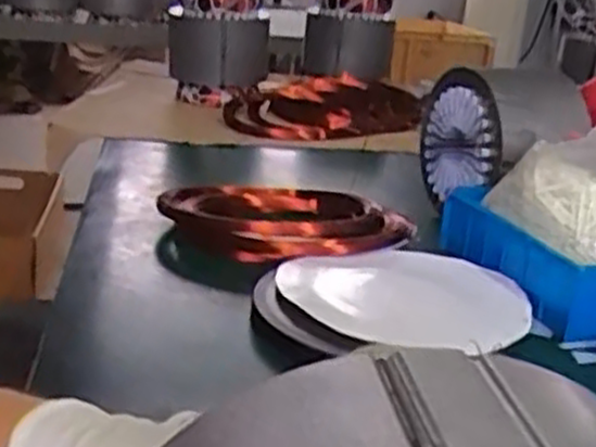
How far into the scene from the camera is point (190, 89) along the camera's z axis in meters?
1.373

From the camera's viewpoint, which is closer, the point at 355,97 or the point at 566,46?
the point at 355,97

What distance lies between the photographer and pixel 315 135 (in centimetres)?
121.0

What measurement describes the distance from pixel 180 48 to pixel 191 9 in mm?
65

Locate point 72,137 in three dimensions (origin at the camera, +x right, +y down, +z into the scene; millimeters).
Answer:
(-315, -120, 1181)

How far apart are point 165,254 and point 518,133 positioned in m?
0.345

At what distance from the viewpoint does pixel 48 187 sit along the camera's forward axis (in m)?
2.420

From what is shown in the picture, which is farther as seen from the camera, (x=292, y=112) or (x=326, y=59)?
(x=326, y=59)

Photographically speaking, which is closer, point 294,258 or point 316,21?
point 294,258

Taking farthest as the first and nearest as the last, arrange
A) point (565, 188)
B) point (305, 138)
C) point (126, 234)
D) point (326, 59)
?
point (326, 59) > point (305, 138) > point (126, 234) > point (565, 188)

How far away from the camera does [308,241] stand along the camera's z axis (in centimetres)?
74.5

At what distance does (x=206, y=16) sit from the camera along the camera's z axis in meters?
1.310

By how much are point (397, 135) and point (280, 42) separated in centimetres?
71.4

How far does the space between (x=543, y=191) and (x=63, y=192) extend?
1.963 metres

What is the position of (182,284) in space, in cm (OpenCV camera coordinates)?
(-9.3, 4.9, 68.4)

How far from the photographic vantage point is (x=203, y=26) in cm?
132.0

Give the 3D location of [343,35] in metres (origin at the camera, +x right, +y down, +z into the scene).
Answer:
(0.083, -0.343, 1.547)

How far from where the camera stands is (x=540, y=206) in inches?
27.38

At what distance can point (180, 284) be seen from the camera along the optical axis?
2.242ft

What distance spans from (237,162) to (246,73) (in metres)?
0.242

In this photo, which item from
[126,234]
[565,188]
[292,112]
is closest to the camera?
[565,188]

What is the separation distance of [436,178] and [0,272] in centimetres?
130.3

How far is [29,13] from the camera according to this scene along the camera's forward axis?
5.832ft
